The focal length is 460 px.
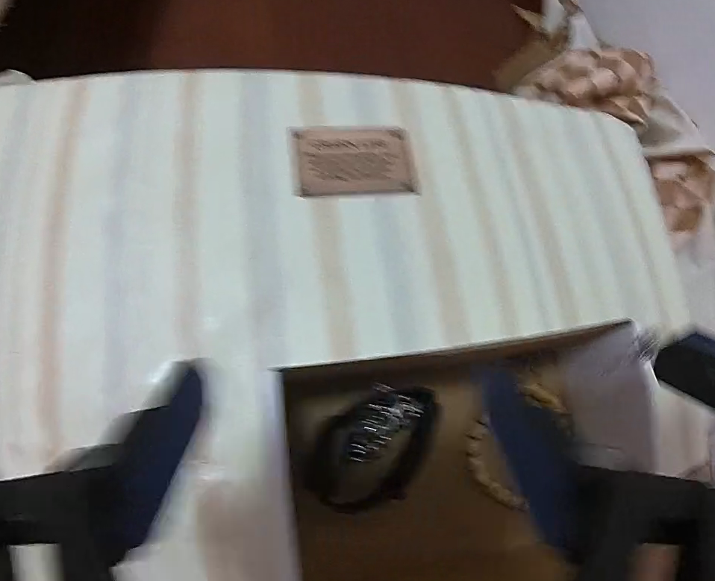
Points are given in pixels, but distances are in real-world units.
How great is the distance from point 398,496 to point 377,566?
42 mm

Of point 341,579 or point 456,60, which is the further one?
point 456,60

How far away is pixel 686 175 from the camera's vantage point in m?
0.598

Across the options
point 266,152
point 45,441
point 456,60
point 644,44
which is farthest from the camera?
point 456,60

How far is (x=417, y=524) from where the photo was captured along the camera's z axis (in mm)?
220

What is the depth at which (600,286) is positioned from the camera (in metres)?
0.286

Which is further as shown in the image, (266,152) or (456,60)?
(456,60)

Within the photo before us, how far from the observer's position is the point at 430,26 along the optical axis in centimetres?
96.2

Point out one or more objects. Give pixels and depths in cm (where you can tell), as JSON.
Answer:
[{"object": "striped cream box", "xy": [263, 215], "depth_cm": 25.2}, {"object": "beaded necklace", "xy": [488, 461]}]

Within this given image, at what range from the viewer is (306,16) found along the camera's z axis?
0.896 metres

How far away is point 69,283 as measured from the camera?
0.218 meters

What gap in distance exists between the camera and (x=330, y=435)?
0.656ft

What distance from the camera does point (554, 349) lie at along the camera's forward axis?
24.4 cm

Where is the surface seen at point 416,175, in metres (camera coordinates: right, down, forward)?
(0.038, -0.072, 0.280)

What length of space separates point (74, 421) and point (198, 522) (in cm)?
8.3

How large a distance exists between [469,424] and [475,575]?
0.090 metres

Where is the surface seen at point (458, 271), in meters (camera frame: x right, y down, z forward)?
(0.060, -0.010, 0.267)

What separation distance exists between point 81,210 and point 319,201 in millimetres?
143
